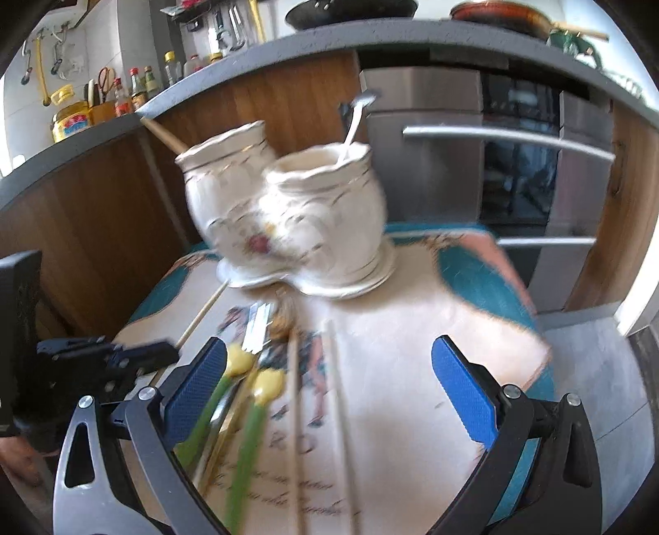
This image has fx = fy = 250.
**How far away does pixel <452, 435> sit from the point where this was shot?**
11.2 cm

**pixel <285, 145> further than 57 cm from cam
True or false?**
false

**Measure how far pixel <377, 143> and pixel <275, 184> are from each other.**
29.8 cm

**Could you check which is nearer to the camera, pixel <417, 170> or pixel <148, 327>?**
pixel <148, 327>

